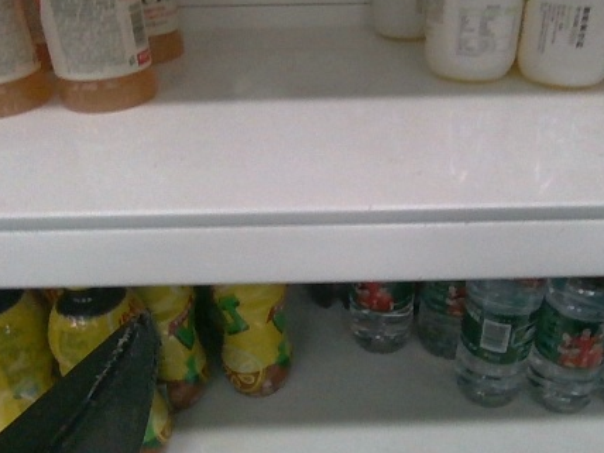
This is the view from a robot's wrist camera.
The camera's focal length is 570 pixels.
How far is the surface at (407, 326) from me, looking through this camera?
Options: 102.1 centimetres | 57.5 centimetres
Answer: 57.5 centimetres
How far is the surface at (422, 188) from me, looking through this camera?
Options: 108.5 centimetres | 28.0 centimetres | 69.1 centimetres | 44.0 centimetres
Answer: 28.0 centimetres
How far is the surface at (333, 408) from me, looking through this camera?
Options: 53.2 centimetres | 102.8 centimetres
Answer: 53.2 centimetres
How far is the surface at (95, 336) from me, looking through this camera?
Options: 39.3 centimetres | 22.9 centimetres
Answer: 39.3 centimetres
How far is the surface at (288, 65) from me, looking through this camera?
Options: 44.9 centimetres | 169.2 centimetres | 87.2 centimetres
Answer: 44.9 centimetres
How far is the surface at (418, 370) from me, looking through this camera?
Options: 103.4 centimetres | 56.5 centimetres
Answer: 56.5 centimetres
